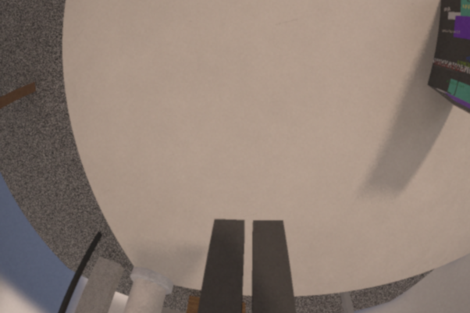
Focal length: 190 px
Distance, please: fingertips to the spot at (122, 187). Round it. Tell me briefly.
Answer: Estimated at 16cm.
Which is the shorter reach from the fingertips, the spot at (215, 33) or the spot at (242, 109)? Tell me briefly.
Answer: Closest is the spot at (242, 109).
